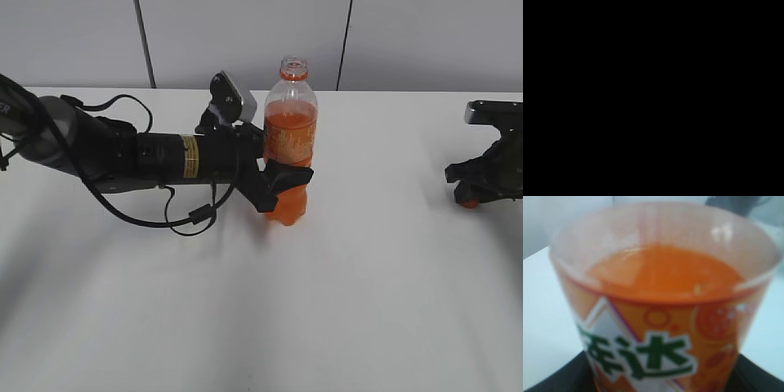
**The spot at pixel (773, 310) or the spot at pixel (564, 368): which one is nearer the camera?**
The spot at pixel (564, 368) is the nearer one.

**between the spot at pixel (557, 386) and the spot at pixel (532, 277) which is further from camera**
That would be the spot at pixel (532, 277).

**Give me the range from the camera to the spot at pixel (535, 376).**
The spot at pixel (535, 376) sits about 6.9 inches away.

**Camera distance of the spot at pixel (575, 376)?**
3.0 inches or so.

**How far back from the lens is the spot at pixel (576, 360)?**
The camera is 3.4 inches from the spot at pixel (576, 360).

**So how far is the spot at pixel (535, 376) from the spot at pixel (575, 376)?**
About 5.1 inches, straight-line.

